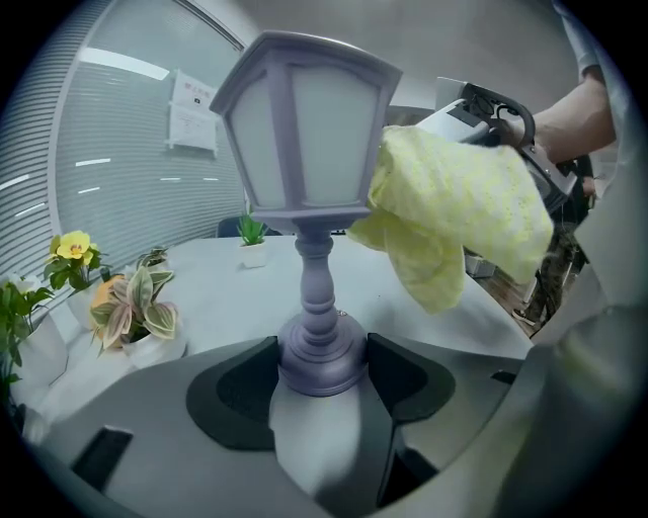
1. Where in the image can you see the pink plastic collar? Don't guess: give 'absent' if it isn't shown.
absent
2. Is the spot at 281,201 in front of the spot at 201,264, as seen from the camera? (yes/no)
Yes
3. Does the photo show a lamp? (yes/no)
Yes
